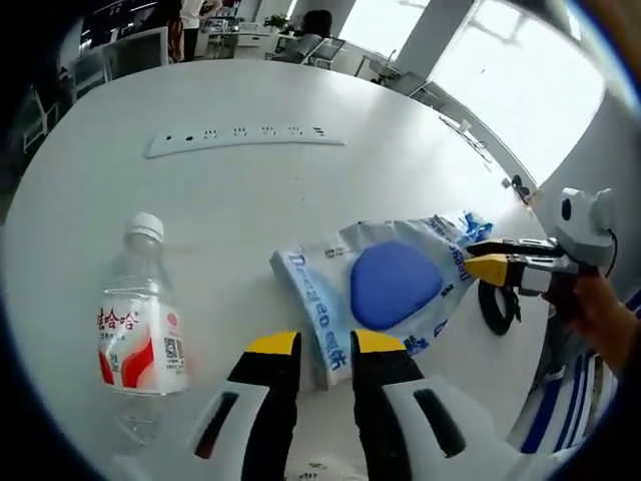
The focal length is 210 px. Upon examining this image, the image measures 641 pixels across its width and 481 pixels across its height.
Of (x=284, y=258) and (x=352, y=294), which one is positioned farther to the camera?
(x=352, y=294)

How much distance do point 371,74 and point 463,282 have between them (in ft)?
10.070

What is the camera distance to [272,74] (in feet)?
1.463

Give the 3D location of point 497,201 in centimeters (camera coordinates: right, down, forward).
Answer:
(56.8, -12.2, 52.2)

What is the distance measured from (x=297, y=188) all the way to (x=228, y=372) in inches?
7.37

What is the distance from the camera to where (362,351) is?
0.287ft

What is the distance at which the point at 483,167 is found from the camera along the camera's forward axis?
70.3 cm

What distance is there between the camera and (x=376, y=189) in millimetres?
273

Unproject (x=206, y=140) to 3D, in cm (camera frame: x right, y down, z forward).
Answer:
(-15.4, -12.7, 22.0)

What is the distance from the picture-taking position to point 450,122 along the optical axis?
40.93 inches

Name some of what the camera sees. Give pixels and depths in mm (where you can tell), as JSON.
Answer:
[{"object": "clear water bottle", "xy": [140, 326]}, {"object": "white power strip", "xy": [245, 140], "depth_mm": 242}, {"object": "white Deeyeo bag", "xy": [323, 301], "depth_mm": 146}, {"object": "white table", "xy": [250, 210], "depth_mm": 189}]

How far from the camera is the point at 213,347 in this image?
118 millimetres

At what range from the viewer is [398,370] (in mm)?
71

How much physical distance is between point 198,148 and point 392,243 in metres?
0.252

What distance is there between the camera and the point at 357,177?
27.3 centimetres

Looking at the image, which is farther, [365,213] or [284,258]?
[365,213]

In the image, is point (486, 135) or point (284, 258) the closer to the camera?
point (284, 258)

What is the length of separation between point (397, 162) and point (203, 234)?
32.5cm
